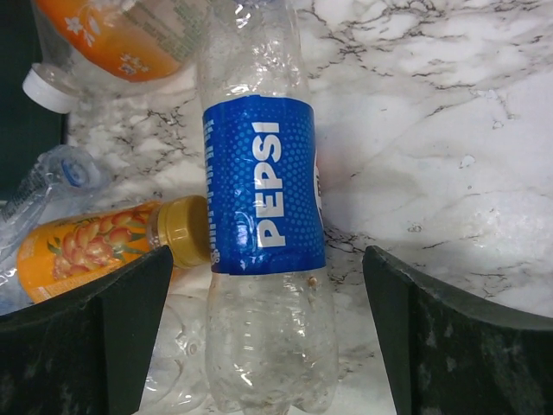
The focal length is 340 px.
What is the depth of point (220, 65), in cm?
15.3
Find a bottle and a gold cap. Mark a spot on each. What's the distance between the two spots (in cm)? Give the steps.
Bottle: at (271, 349), depth: about 14.6 cm
Gold cap: at (183, 226), depth: about 17.7 cm
Difference in the image plane: about 7.0 cm
Depth difference = 17.7 - 14.6 = 3.1 cm
Distance = sqrt(difference in the image plane^2 + depth difference^2) = sqrt(7.0^2 + 3.1^2) = 7.7 cm
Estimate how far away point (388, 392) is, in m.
0.173
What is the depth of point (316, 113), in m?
0.196
